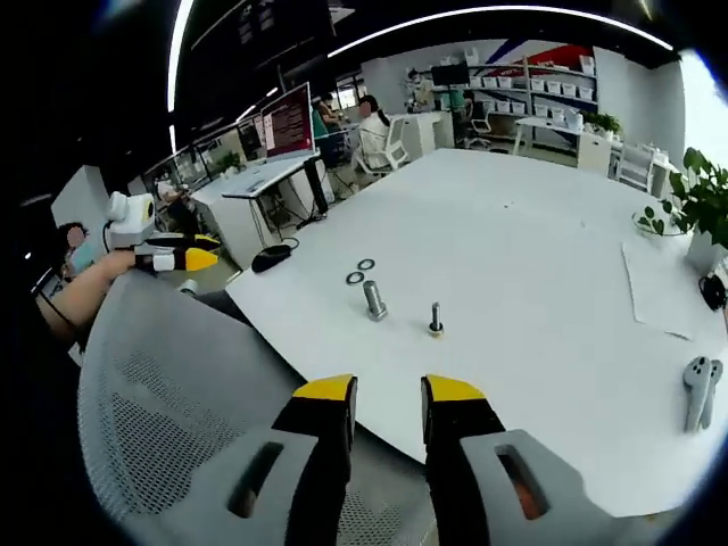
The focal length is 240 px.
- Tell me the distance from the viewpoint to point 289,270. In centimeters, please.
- Its depth is about 51.3cm.
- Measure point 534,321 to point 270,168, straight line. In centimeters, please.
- It's about 84.8cm.
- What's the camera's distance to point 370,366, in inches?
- Depth: 11.8in.
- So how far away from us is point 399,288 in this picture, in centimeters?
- I'd say 40.4cm.
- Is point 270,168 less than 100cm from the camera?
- yes
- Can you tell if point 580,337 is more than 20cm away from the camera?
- yes
